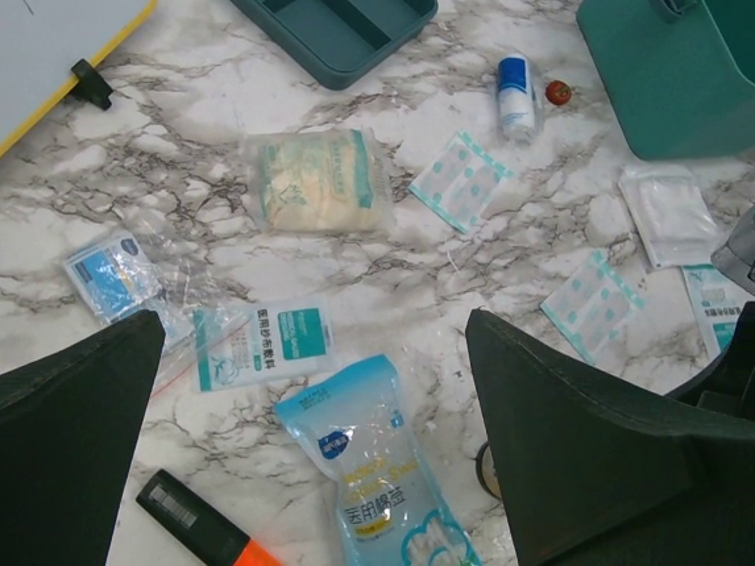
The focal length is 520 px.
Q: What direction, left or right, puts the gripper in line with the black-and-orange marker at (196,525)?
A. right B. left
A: B
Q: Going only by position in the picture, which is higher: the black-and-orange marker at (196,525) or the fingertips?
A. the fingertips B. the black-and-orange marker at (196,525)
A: A
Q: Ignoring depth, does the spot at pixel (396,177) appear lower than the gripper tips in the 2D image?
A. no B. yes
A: A
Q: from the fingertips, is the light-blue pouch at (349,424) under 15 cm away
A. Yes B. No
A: B
